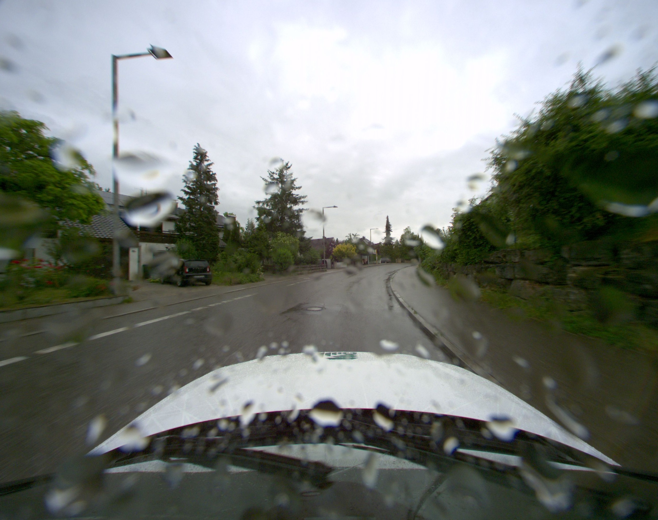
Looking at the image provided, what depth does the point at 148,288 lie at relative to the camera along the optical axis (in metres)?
11.4

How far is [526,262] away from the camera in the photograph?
6.50m

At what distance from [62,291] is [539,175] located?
14447 mm

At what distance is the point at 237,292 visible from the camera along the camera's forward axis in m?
11.1

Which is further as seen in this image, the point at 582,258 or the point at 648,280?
the point at 582,258

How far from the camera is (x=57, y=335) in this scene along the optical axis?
15.8ft

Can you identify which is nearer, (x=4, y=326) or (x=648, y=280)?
(x=648, y=280)

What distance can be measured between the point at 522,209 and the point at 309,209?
29.8m

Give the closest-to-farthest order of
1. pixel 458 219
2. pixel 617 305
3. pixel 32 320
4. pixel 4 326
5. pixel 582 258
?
pixel 617 305 < pixel 582 258 < pixel 4 326 < pixel 32 320 < pixel 458 219

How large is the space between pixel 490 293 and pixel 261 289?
31.8 feet

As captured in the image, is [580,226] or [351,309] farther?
[351,309]

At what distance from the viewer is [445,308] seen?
6819mm

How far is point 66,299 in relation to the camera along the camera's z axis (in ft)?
22.7

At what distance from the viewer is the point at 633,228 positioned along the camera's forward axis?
14.4 feet

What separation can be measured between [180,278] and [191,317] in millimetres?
7361

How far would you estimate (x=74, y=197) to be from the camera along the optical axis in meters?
9.49

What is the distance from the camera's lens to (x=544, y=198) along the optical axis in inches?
224

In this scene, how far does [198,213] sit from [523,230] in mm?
21543

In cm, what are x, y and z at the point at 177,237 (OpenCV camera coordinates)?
(-1256, -164, 1978)

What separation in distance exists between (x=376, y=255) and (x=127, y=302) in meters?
51.3

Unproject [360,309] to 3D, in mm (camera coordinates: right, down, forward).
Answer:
(825, 1512, 7441)

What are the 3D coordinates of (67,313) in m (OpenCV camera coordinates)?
(-6.96, 1.43, 6.45)

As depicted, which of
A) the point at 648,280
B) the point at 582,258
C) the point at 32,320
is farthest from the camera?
the point at 32,320
